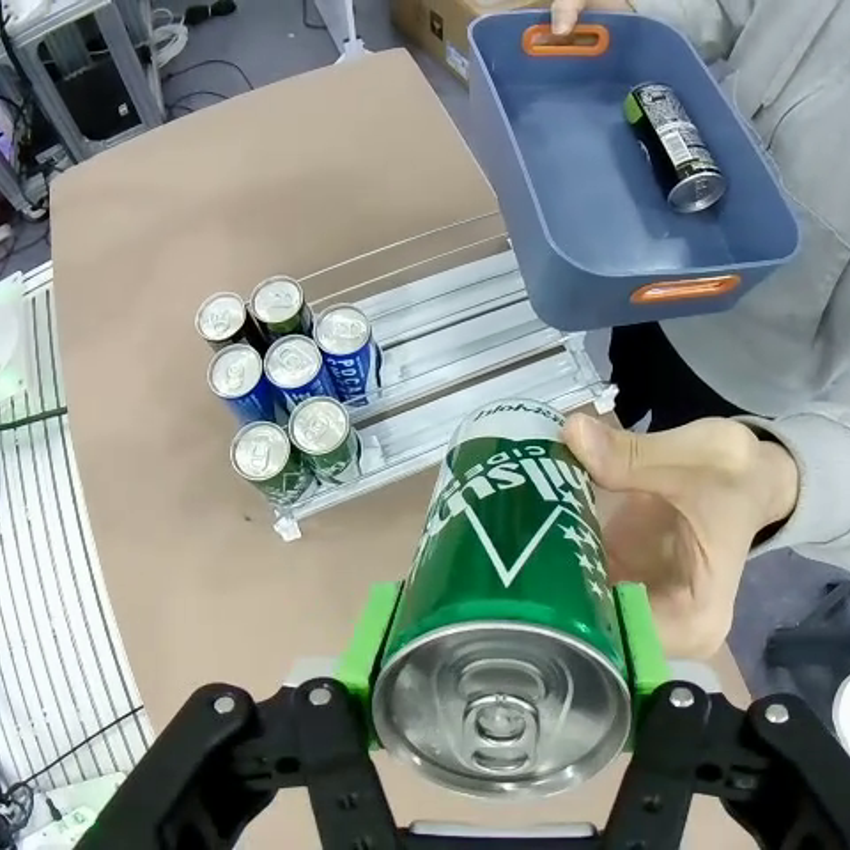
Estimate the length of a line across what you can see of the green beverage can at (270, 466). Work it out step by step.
Real span ~ 4.5 cm
Opposite edges: (253, 484), (291, 446)
Apparent span = sqrt((291 - 253)**2 + (484 - 446)**2) = 54 px
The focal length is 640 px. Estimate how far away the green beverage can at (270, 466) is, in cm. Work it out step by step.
Depth = focal length * real span / apparent span = 640 * 4.5 / 54 = 53.3 cm
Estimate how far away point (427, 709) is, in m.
0.11
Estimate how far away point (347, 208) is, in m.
0.76
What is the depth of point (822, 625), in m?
1.40
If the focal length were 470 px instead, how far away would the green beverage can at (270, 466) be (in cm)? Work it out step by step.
Depth = focal length * real span / apparent span = 470 * 4.5 / 54 = 39.2 cm
